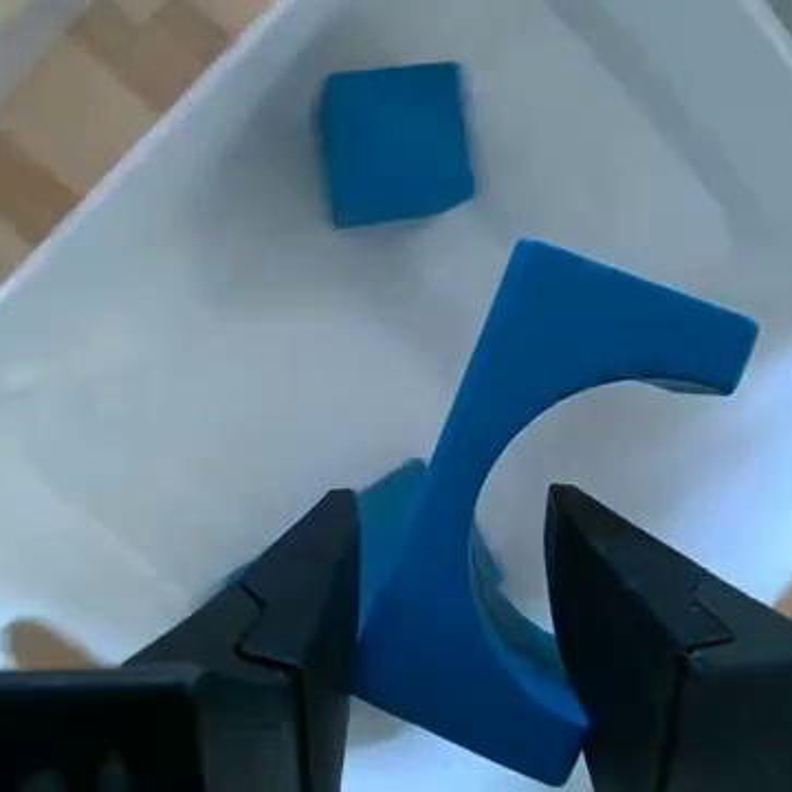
Measured across, the blue block at (399, 174) comes to 0.032 metres.
Relative to the camera, the blue block at (399, 174) sits at a depth of 0.158 metres.
